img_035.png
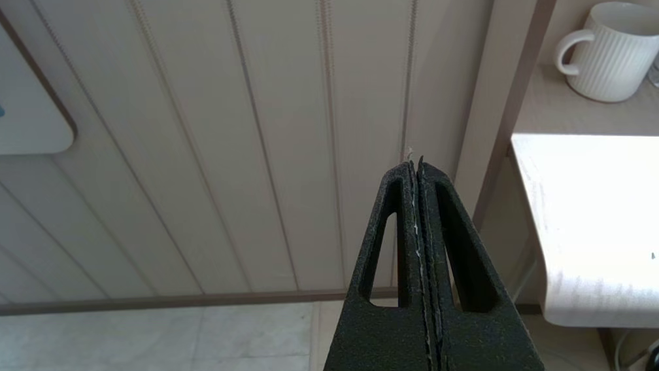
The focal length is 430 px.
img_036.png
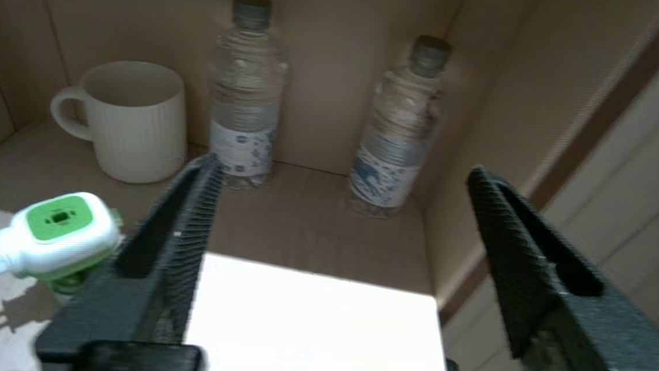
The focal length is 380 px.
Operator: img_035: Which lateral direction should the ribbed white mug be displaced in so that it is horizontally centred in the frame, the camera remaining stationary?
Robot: Left.
